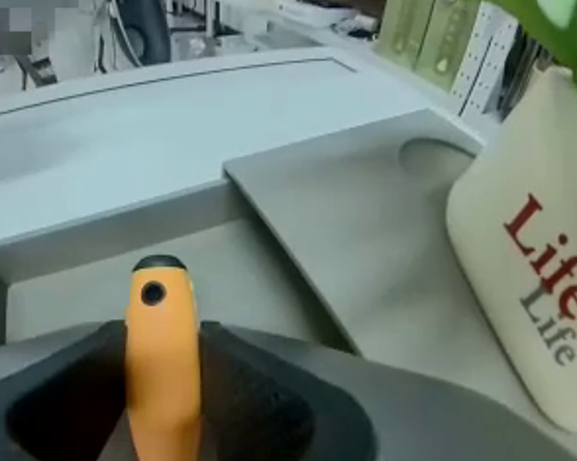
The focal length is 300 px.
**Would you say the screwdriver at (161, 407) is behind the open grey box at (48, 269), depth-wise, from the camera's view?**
no

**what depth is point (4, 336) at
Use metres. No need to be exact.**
Around 0.10 metres.

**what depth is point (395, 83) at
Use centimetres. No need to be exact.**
Maybe 39 centimetres.

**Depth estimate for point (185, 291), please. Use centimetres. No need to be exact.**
That's 10 centimetres.

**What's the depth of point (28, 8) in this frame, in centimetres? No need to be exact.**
About 8 centimetres.

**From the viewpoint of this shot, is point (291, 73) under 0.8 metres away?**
yes

